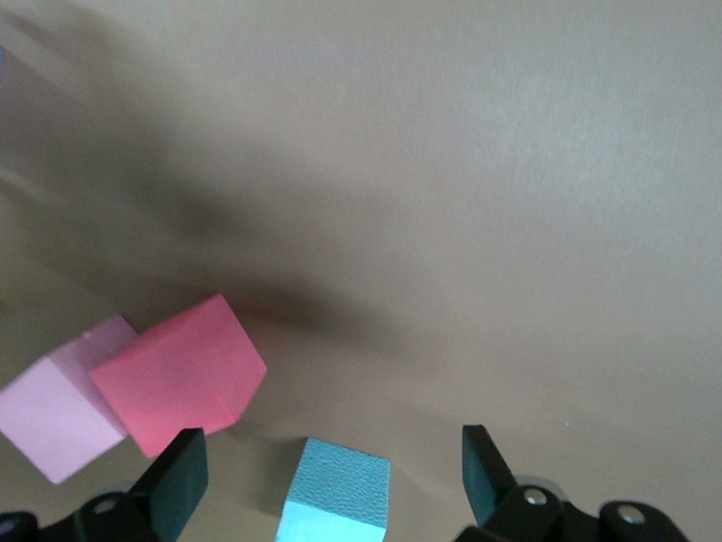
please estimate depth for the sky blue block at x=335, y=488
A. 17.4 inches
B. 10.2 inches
B.
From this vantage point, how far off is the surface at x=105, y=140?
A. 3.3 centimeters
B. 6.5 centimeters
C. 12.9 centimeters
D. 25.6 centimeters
D.
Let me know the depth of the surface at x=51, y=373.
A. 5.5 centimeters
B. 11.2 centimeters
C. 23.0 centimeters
C.
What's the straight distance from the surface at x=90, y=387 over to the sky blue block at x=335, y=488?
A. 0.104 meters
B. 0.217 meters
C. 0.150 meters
C.
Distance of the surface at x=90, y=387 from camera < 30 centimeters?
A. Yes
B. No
A.
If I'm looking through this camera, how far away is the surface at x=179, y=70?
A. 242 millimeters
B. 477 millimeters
A.
